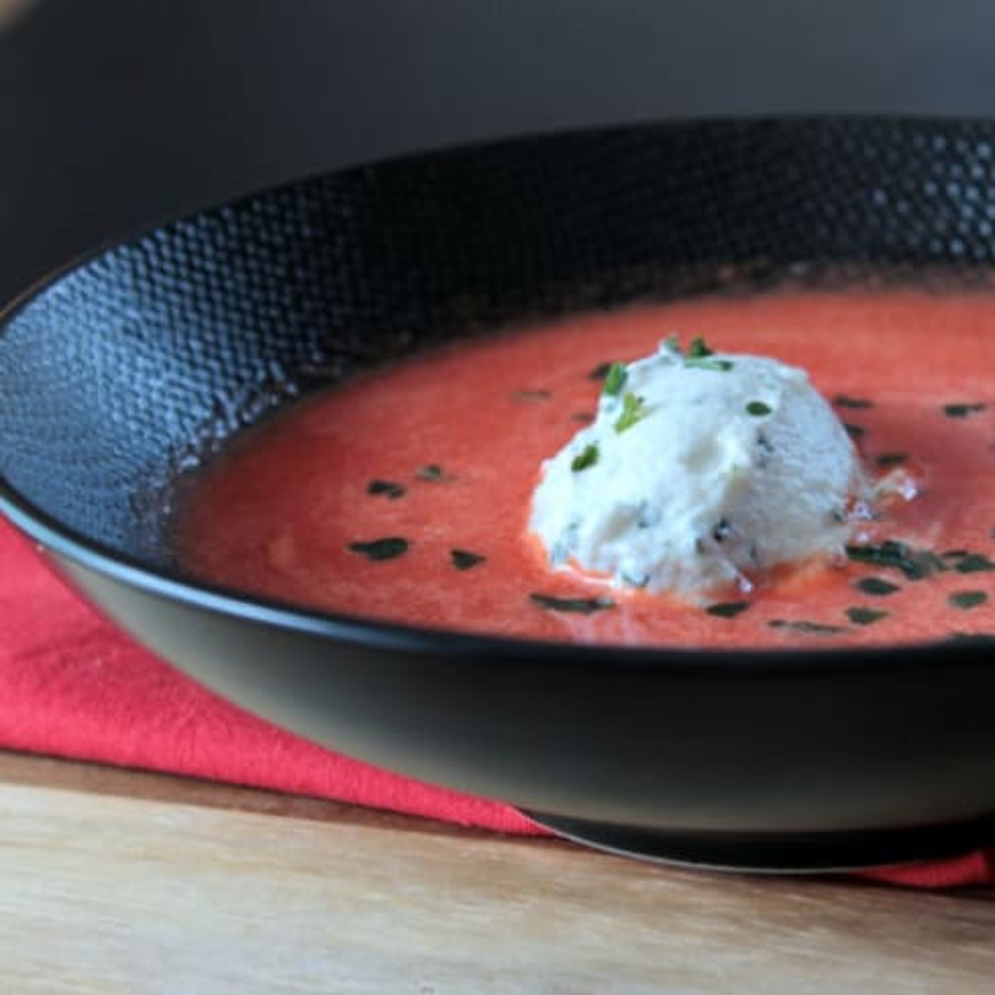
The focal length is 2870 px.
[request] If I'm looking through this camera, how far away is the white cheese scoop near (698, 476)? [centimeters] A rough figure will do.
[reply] Around 41 cm.
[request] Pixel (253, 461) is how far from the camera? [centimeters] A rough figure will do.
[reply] The depth is 47 cm.
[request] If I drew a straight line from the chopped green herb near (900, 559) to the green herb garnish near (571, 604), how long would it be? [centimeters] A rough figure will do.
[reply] Around 5 cm.
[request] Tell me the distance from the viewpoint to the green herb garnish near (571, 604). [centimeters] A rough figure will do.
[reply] I'd say 41 cm.
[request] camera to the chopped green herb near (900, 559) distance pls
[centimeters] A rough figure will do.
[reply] Around 41 cm.
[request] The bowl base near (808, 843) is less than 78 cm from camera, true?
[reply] Yes
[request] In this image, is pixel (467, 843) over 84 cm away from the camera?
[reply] No
